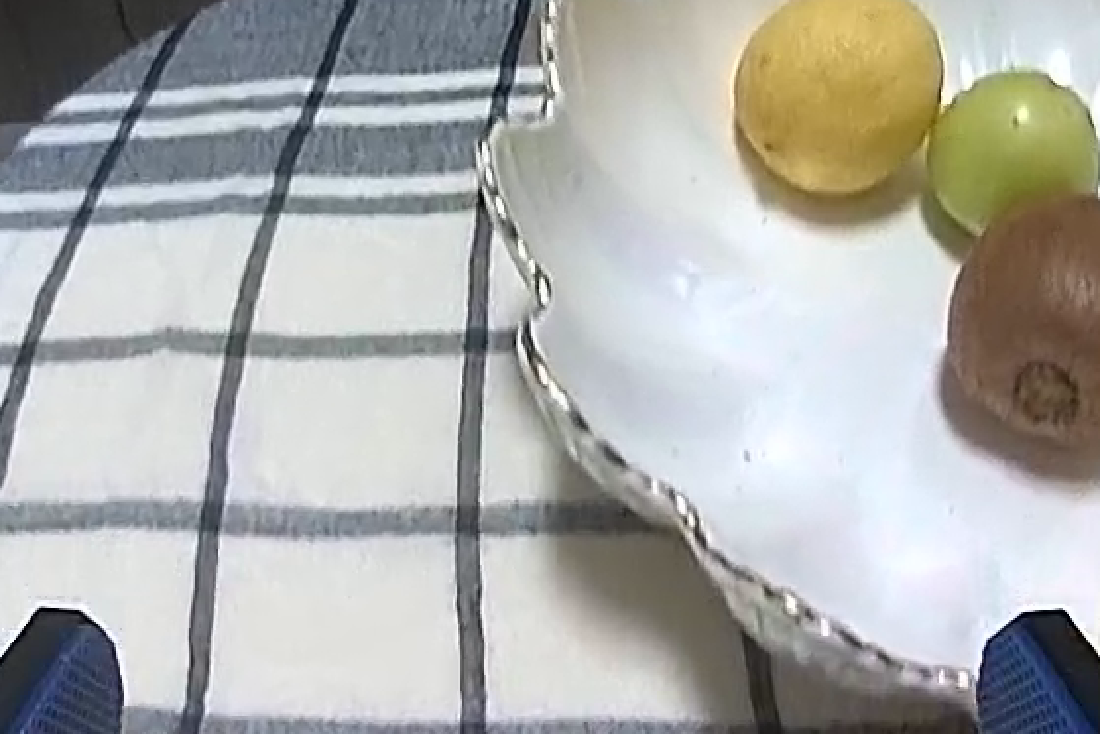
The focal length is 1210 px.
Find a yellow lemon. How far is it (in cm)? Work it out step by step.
Location: (841, 73)
Edges: (734, 90), (941, 90)
Size in the image = 941 - 734 = 207 px
Actual size: about 5.5 cm
Depth = focal length * actual size / size in the image = 1210 * 5.5 / 207 = 32.1 cm
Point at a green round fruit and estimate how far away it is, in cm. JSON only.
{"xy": [1016, 136], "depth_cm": 28.9}
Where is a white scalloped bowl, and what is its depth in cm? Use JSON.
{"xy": [733, 357], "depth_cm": 29.7}
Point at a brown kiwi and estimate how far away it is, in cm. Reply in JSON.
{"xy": [1059, 321], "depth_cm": 24.6}
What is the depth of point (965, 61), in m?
0.356
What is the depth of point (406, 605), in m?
0.260
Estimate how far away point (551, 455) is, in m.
0.288
